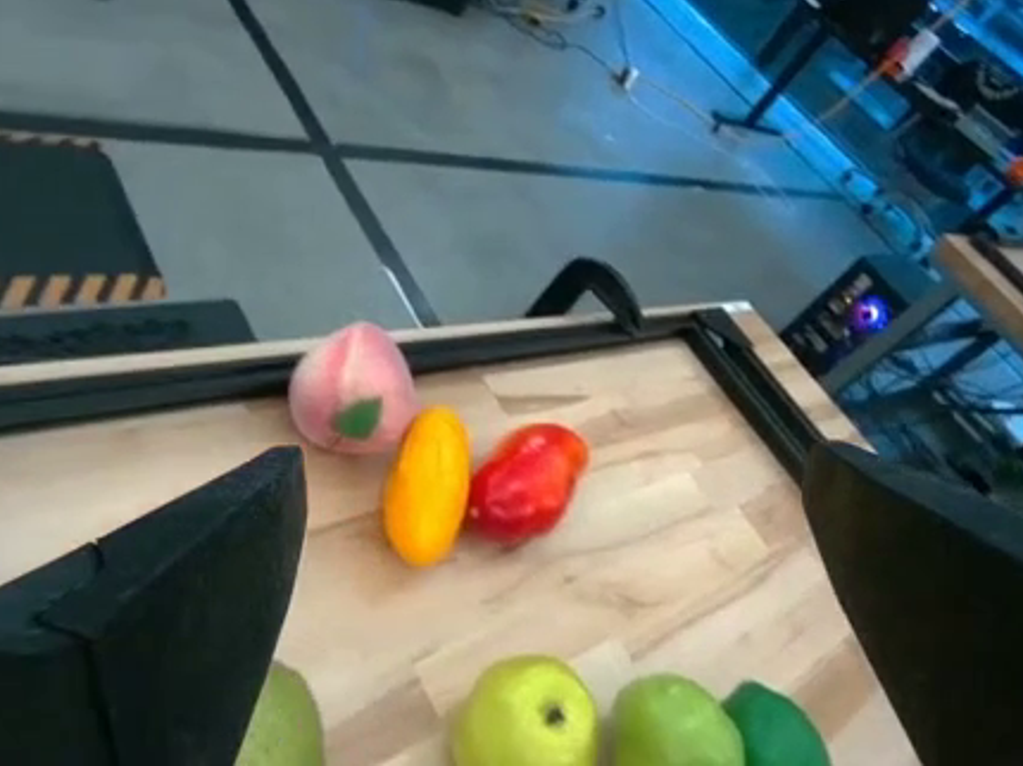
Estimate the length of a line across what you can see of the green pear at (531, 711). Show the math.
Real size ≈ 6.8 cm
Edges: (460, 711), (595, 711)
Apparent size = 595 - 460 = 135 px
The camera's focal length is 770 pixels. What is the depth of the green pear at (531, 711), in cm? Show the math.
Depth = focal length * real size / apparent size = 770 * 6.8 / 135 = 38.8 cm
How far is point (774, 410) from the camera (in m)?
0.809
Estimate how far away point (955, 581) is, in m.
0.077
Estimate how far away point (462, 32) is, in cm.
367.0
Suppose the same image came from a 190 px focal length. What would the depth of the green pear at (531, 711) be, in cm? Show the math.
Depth = focal length * real size / apparent size = 190 * 6.8 / 135 = 9.6 cm
